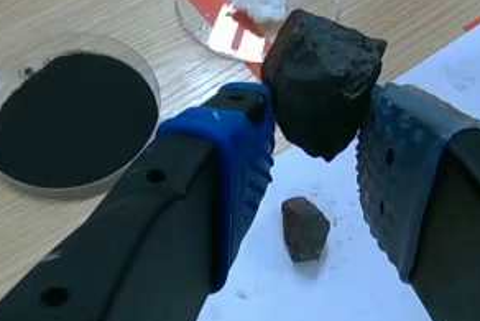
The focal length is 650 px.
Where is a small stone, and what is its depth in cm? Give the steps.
Location: (306, 226)
Edge pixels: (304, 199), (308, 261)
Size in pixels = √((308 − 304)² + (261 − 199)²) = 62 px
Physical size ≈ 2.6 cm
Distance from the camera = focal length × physical size / size in pixels = 650 × 2.6 / 62 = 27.3 cm
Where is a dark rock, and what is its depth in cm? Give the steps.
Location: (321, 69)
Edge pixels: (294, 143), (339, 25)
Size in pixels = √((339 − 294)² + (143 − 25)²) = 126 px
Physical size ≈ 2.8 cm
Distance from the camera = focal length × physical size / size in pixels = 650 × 2.8 / 126 = 14.4 cm
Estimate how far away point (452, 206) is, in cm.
11.1
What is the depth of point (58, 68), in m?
0.322
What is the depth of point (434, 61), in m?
0.338
